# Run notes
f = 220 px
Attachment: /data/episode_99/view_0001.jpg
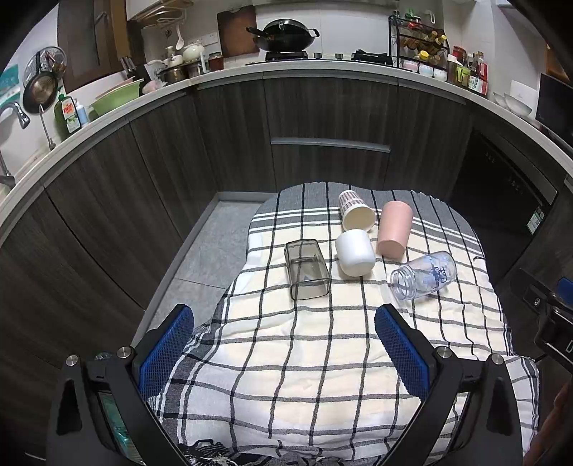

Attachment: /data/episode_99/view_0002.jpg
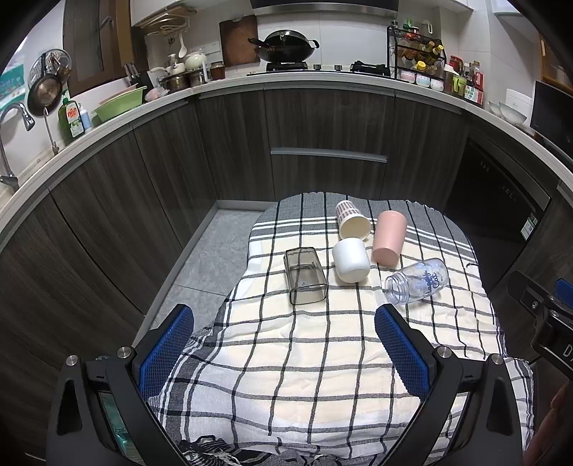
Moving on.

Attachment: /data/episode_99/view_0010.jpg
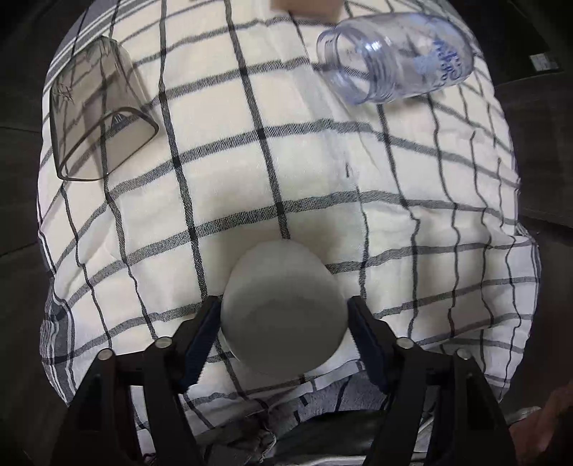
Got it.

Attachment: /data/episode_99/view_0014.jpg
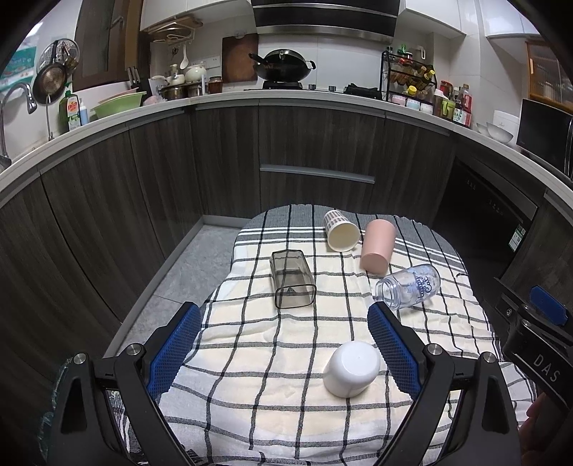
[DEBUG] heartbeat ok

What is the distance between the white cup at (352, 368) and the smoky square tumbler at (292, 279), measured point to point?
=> 19.5 centimeters
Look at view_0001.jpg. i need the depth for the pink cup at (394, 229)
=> 38.5 centimeters
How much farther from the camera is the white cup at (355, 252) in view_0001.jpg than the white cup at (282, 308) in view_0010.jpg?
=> 27.3 centimeters
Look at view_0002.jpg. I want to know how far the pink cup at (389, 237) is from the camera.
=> 41.0 centimeters
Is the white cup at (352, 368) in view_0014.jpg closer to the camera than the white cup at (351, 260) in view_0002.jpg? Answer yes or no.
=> yes
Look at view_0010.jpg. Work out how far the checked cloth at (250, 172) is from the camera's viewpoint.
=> 13.6 centimeters
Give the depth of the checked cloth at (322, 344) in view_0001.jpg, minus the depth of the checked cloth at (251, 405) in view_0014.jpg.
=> 8.5 centimeters
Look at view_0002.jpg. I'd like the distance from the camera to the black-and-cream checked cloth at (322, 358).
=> 31.0 centimeters
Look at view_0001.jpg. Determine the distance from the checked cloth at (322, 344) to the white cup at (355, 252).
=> 16.0 centimeters
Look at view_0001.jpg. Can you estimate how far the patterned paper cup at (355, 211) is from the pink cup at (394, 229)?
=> 8.7 centimeters
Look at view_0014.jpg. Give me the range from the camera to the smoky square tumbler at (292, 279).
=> 38.0 centimeters
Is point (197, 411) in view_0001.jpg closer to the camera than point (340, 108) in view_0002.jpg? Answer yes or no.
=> yes
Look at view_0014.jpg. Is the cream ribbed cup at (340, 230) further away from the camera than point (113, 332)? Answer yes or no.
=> no
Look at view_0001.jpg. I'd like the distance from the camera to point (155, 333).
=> 7.7 centimeters
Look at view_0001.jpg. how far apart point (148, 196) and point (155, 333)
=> 86.8 centimeters
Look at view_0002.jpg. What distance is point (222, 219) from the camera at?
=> 137.1 centimeters
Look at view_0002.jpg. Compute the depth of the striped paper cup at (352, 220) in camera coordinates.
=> 45.1 centimeters
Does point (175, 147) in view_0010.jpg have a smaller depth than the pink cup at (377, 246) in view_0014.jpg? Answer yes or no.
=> yes
